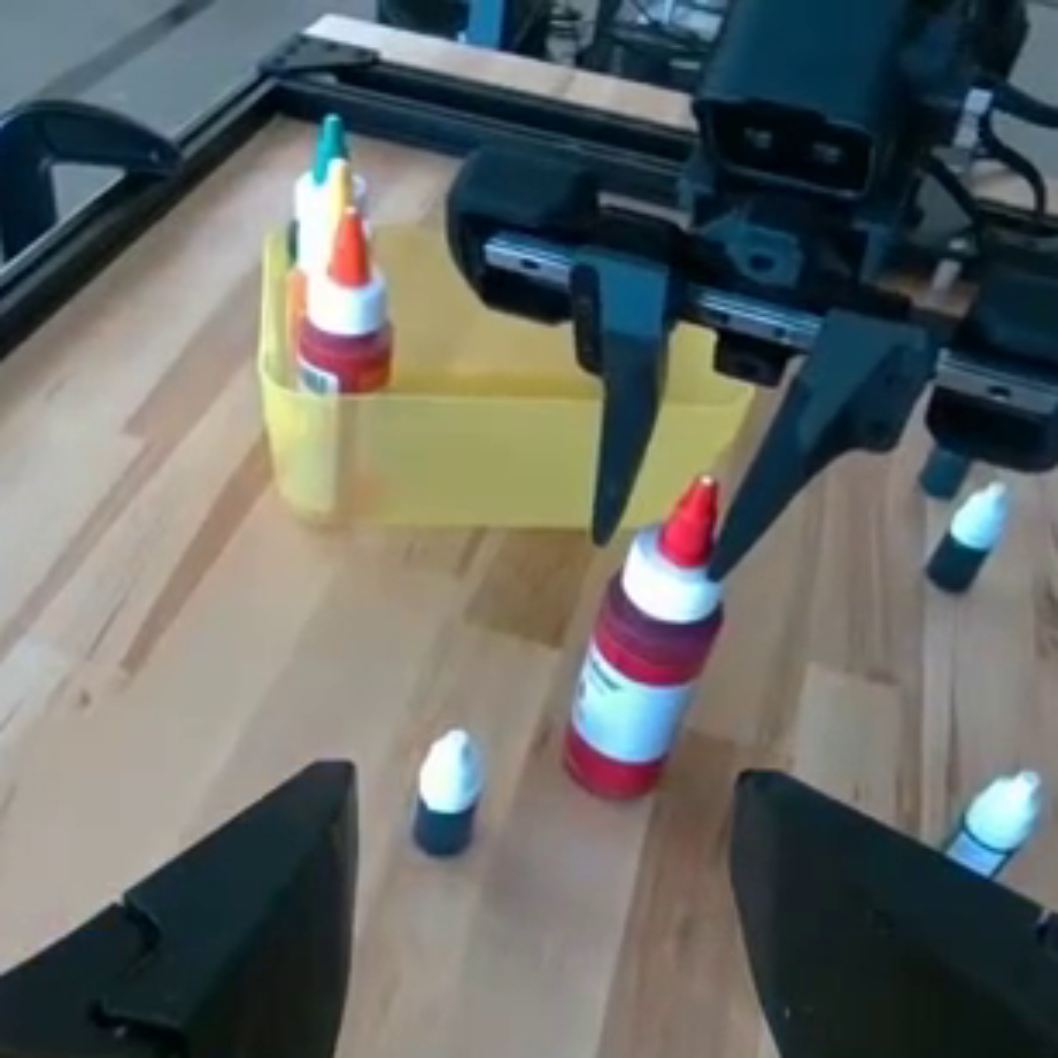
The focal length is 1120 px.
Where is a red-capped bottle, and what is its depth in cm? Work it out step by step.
Pixel: (656, 625)
Opposite edges: (601, 615), (707, 657)
Size in the image = sqrt((707 - 601)**2 + (657 - 615)**2) = 114 px
Actual size ~ 3.3 cm
Depth = focal length * actual size / size in the image = 1120 * 3.3 / 114 = 32.4 cm
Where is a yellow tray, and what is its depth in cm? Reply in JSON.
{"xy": [460, 449], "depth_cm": 42.3}
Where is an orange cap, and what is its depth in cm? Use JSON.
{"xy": [687, 532], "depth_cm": 31.0}
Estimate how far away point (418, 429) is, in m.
0.414
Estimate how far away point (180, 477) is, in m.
0.459
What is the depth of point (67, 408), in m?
0.483
